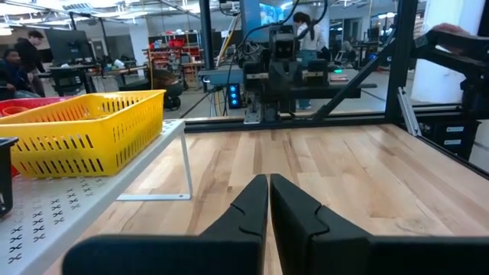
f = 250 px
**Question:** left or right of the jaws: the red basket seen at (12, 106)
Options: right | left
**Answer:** left

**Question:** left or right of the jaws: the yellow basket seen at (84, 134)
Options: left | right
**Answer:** left

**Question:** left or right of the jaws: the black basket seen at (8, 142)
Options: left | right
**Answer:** left

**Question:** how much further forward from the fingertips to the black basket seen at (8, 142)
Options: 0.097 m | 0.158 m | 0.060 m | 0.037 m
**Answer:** 0.060 m

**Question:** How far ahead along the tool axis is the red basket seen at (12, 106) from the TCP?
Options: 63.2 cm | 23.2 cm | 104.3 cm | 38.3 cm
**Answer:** 23.2 cm

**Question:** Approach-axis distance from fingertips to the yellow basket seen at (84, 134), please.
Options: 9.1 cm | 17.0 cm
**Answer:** 9.1 cm

